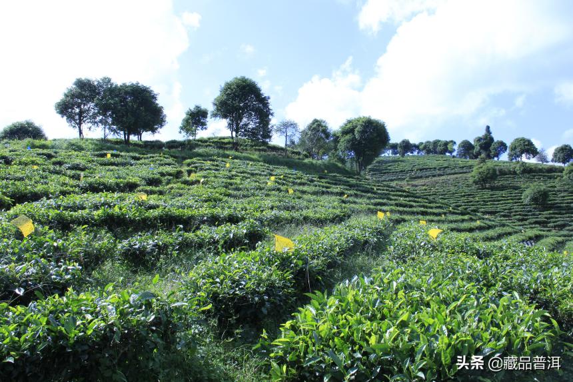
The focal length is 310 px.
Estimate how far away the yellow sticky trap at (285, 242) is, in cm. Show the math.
Edges: (274, 243), (294, 243)
Real size ≈ 33.0 cm
Apparent size = 294 - 274 = 20 px
Distance from the camera = focal length · real size / apparent size = 310 · 33.0 / 20 = 511.5 cm
